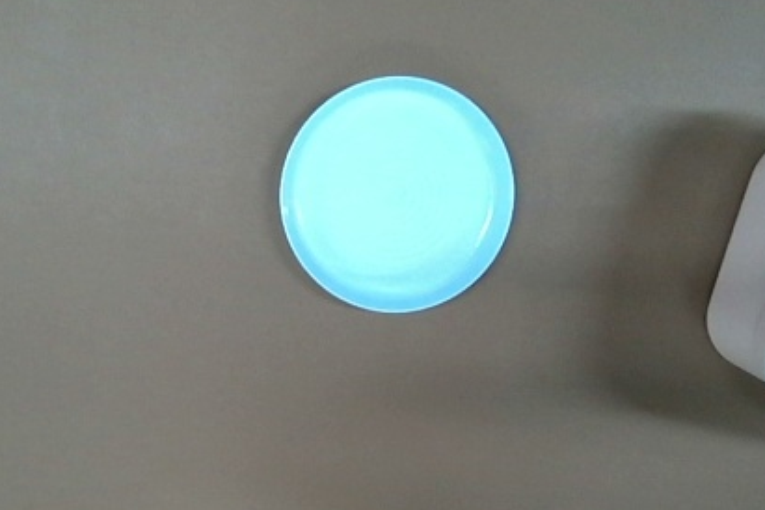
I need the width of the blue plate.
=> Best guess: 18.7 cm.
distance from camera to the blue plate?
=> It's about 58.4 cm away.
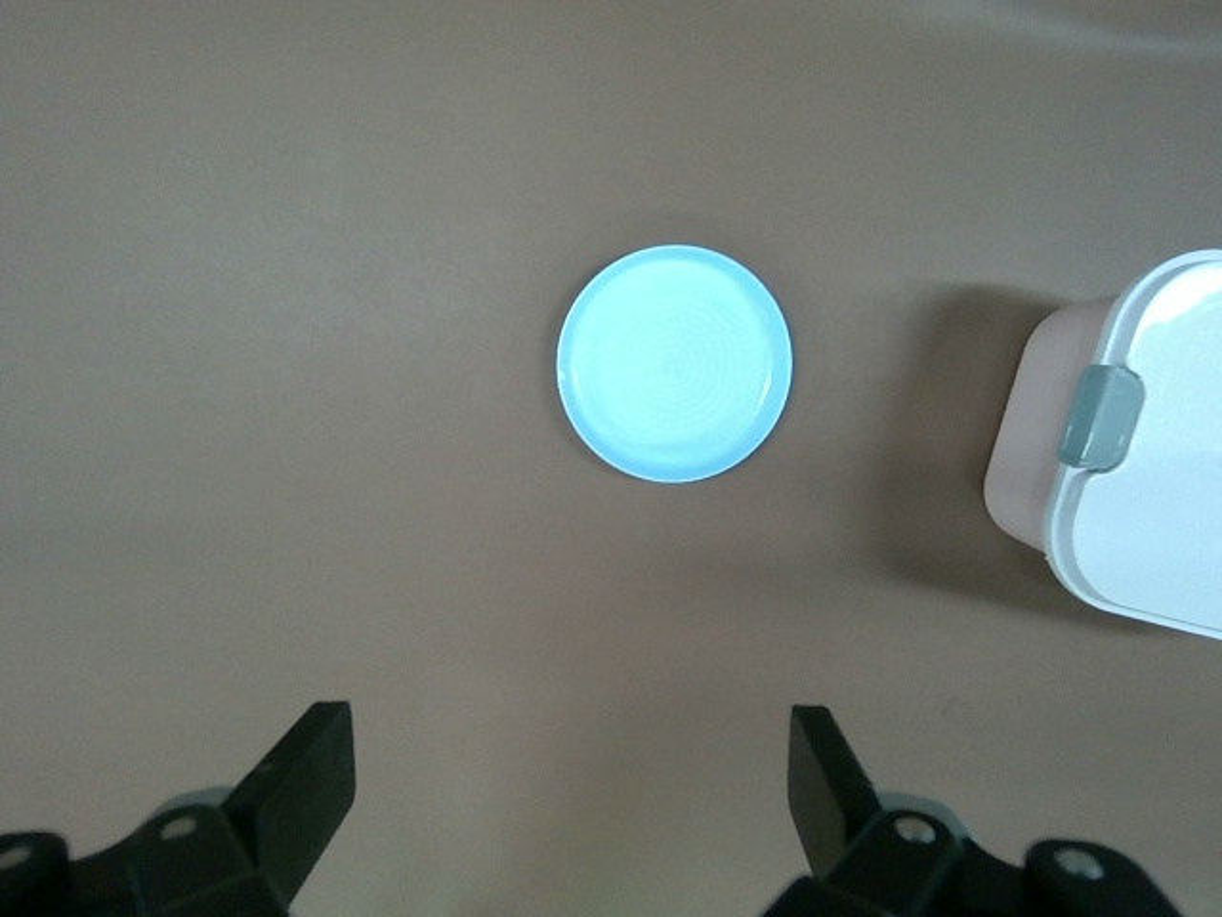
distance from camera to the blue plate?
=> It's about 59.6 cm away.
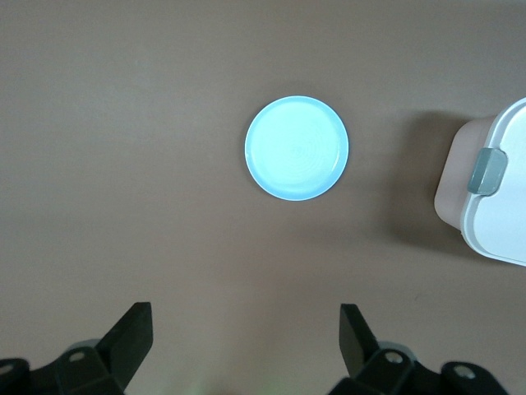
distance from camera to the blue plate?
=> It's about 58.2 cm away.
